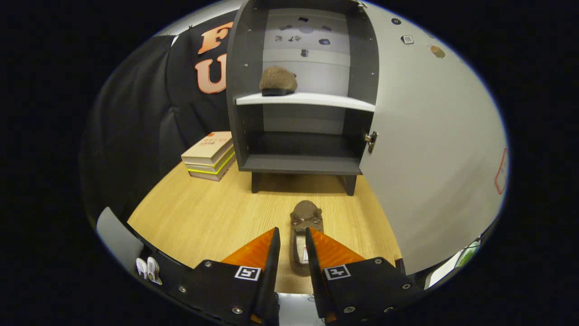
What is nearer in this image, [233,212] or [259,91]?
[233,212]

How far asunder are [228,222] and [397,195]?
1.283 ft

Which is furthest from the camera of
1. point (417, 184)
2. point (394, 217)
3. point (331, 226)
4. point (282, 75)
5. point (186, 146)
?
point (186, 146)

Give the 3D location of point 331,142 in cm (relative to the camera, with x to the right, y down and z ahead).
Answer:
(13.2, -10.4, 49.8)

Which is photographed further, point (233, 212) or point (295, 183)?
point (295, 183)

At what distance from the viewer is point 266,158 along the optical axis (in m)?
0.400

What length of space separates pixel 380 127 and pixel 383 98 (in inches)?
3.01

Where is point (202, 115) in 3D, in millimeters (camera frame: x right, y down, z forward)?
(-559, -380, 735)

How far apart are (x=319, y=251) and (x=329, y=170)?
281 millimetres

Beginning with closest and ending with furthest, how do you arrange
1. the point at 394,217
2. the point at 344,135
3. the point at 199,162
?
the point at 394,217 → the point at 199,162 → the point at 344,135

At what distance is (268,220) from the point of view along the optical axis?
355mm

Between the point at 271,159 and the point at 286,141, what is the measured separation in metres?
0.127

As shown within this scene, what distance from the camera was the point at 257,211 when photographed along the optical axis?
377 millimetres

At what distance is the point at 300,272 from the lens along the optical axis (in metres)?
0.236

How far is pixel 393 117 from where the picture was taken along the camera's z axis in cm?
21.5

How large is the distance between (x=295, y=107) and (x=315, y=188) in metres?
0.349

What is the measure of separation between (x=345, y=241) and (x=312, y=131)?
473 millimetres

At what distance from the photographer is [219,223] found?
33.4cm

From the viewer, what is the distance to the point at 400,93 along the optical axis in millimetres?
180

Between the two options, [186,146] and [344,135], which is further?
[186,146]

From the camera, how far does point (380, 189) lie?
263mm

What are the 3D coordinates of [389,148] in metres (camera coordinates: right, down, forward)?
(0.182, -0.045, 0.236)

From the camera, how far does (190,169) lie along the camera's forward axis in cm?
46.4
